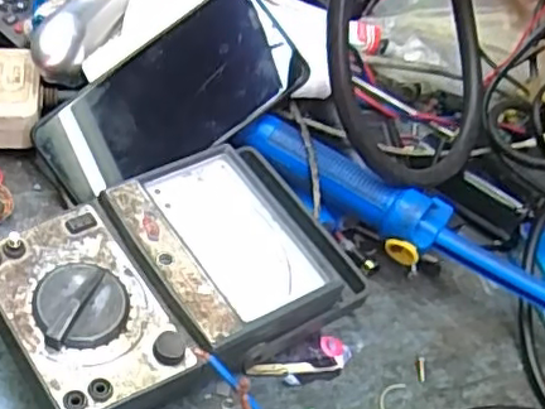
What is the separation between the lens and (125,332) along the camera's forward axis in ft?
1.144

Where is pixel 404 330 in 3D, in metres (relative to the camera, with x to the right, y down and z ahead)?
(0.076, 0.074, 0.445)

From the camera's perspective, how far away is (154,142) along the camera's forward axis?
0.451 metres

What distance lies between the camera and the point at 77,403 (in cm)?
31.9

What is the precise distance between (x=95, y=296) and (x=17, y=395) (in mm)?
66

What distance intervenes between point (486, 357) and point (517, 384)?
22 millimetres

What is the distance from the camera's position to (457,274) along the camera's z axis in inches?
19.05

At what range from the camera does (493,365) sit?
442 mm

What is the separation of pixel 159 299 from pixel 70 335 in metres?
0.051

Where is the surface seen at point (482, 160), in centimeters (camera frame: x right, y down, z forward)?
(13.3, -2.6, 51.2)

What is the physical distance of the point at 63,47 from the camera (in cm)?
45.7

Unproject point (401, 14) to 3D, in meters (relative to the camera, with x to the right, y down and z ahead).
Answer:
(0.100, -0.150, 0.641)

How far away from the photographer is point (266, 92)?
0.465 meters

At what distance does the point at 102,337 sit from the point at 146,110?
167mm

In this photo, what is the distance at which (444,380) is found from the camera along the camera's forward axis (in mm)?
427

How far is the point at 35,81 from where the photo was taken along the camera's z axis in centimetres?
46.9

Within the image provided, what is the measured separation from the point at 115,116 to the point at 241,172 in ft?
0.272

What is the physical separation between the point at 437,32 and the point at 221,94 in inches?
9.64
